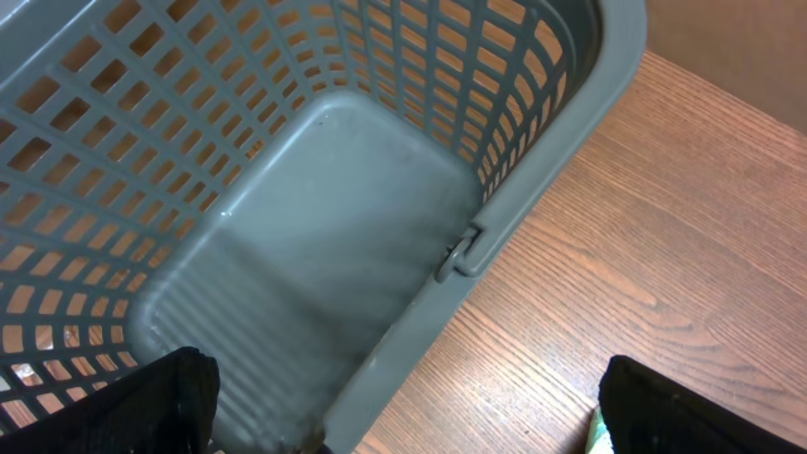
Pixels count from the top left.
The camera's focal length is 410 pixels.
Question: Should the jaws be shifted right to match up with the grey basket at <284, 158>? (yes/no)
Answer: No

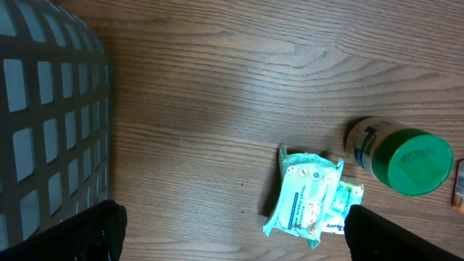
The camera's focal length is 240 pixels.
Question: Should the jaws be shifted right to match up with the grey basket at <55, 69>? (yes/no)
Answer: No

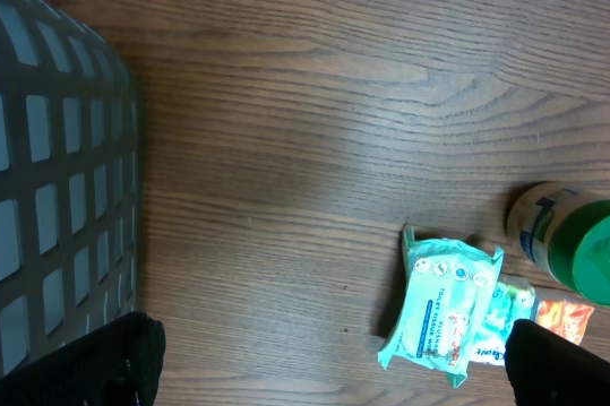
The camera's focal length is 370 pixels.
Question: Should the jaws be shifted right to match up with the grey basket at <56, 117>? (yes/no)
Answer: No

